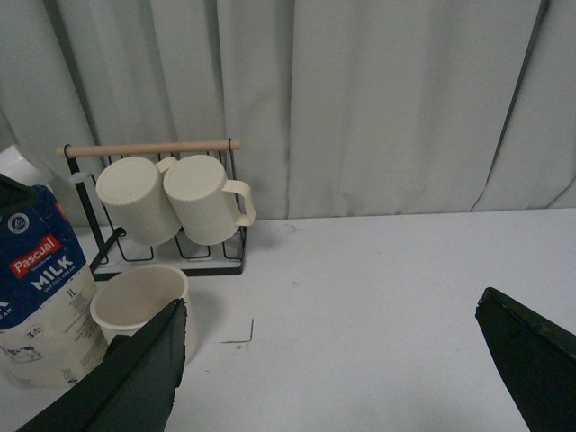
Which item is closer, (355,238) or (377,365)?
(377,365)

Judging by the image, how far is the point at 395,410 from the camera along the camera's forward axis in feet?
1.106

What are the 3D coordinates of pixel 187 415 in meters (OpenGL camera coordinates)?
(-0.096, -0.185, -0.338)

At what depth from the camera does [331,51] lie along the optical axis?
46.0 centimetres

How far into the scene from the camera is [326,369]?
377 millimetres

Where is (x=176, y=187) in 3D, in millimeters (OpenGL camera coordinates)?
(-131, 38, -420)

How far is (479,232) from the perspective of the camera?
0.591 meters

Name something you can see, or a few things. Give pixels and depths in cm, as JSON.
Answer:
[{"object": "grey curtain", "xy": [378, 100], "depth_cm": 50.5}, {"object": "cup", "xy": [136, 301], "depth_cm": 40.2}, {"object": "milk", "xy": [40, 298], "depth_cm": 30.0}]

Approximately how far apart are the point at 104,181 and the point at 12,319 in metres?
0.185

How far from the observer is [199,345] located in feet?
1.340

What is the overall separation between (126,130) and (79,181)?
4.23 inches

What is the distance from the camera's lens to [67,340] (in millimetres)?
332

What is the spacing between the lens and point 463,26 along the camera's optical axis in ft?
1.500

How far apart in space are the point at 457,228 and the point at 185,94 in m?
0.478

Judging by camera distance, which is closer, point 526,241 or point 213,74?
point 213,74

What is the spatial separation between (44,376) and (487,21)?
657 millimetres

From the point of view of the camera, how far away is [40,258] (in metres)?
0.293

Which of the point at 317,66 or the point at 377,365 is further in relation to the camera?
the point at 317,66
